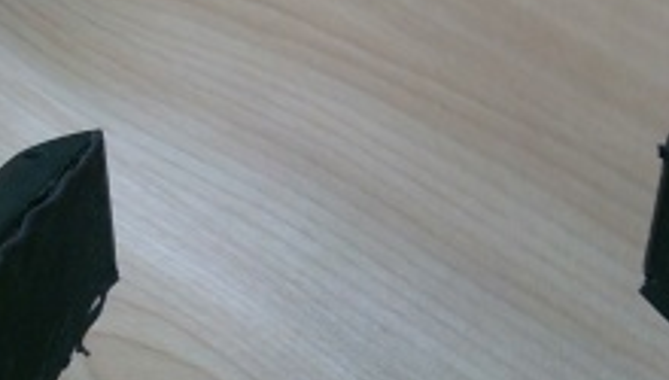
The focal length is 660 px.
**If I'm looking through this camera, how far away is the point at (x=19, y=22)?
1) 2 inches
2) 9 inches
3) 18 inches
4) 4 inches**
2

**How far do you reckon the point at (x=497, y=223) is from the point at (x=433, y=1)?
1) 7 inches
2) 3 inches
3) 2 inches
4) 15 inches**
2

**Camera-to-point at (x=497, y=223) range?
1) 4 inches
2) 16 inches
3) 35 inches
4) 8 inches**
4

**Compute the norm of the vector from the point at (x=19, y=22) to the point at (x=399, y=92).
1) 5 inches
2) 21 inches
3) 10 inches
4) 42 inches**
1

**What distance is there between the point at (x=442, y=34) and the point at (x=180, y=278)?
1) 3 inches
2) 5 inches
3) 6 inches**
2

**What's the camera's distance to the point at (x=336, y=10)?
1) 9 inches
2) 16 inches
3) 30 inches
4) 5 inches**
1

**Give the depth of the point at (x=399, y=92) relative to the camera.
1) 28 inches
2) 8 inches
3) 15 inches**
2

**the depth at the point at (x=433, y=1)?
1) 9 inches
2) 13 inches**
1

